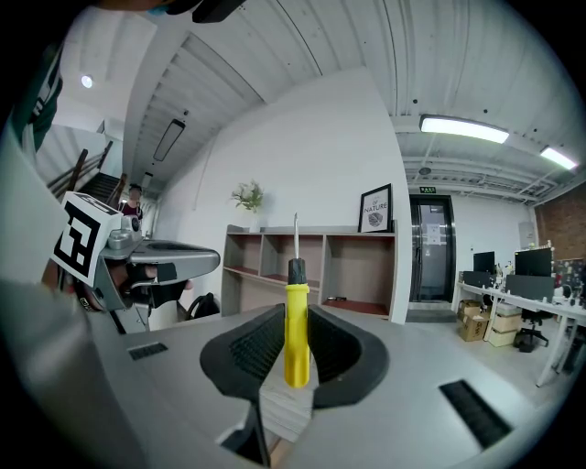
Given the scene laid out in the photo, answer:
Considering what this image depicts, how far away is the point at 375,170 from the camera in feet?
1.93

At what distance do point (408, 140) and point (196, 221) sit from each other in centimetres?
299.6

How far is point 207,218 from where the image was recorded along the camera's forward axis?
122.8 centimetres

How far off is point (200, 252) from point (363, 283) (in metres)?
0.60

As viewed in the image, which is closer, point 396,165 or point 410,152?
point 396,165

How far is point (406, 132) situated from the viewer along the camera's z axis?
1.18 meters

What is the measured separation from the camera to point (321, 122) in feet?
2.55

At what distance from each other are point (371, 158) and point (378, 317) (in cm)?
71.6

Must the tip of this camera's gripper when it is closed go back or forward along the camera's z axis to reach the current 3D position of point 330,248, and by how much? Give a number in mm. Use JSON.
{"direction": "forward", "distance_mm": 474}

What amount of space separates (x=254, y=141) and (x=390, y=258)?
4.450 ft

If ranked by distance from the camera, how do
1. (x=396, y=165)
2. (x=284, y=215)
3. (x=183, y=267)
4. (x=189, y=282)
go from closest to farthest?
(x=183, y=267) < (x=189, y=282) < (x=396, y=165) < (x=284, y=215)

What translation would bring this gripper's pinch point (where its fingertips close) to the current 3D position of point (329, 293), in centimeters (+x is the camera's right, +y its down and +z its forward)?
(15.0, 20.4, 47.4)

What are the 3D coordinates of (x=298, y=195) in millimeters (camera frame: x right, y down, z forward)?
(6, -232, 774)

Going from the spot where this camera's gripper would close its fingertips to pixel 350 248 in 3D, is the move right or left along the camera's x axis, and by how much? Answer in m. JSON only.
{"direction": "right", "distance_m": 0.249}

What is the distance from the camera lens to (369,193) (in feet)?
1.85

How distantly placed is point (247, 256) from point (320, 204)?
567mm

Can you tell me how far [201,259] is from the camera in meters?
0.14

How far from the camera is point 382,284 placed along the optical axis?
0.51 m

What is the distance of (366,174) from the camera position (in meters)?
0.61

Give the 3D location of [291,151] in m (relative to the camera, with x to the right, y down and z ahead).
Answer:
(-0.036, -0.575, 0.852)

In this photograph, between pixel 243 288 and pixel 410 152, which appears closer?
pixel 243 288

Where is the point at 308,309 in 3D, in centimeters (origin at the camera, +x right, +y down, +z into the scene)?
(0.9, 6.0, 10.5)

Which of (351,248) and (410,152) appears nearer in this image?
(351,248)

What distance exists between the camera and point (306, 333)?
101mm

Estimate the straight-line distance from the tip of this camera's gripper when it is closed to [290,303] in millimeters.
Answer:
4

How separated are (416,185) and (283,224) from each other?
3012 millimetres

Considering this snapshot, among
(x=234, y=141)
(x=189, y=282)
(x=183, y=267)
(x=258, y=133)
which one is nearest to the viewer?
(x=183, y=267)
